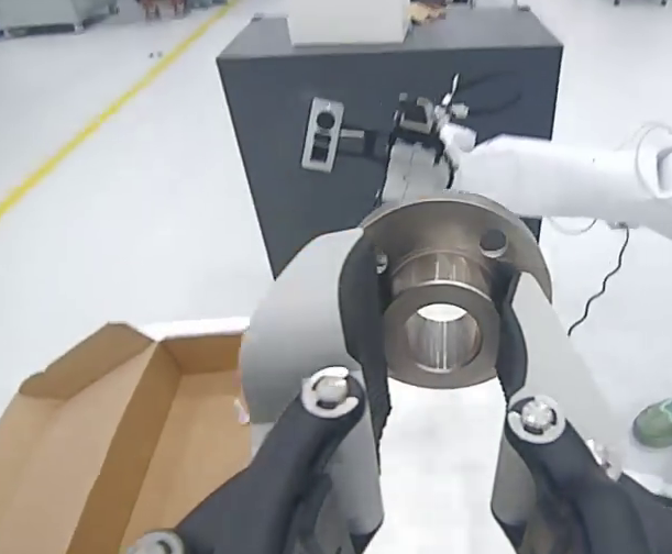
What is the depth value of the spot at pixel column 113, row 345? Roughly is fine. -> Approximately 0.72m.
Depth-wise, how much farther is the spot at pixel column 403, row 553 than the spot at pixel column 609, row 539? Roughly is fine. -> 0.44m more distance.
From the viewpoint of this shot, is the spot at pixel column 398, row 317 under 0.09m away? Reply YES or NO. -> NO
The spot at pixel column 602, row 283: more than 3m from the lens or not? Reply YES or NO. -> NO
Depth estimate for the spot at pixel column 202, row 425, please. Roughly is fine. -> About 0.67m.
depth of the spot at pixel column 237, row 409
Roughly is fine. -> It's roughly 0.68m from the lens.
